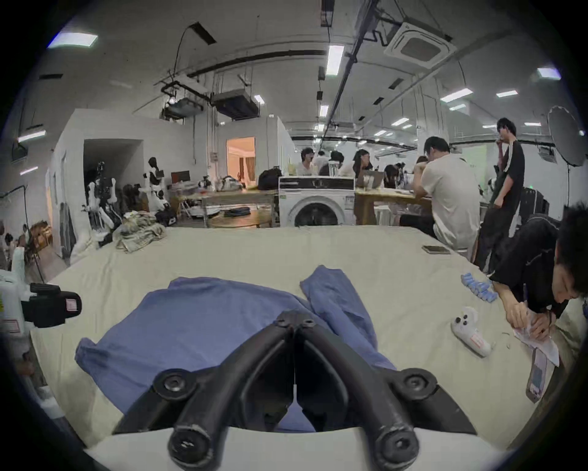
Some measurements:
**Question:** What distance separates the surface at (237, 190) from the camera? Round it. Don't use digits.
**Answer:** sixty-three inches

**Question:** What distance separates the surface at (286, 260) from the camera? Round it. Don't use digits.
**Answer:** twenty-three inches

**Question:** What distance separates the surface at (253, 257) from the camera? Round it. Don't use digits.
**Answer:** twenty-four inches

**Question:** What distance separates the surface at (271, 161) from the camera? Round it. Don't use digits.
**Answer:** two hundred twenty-nine inches

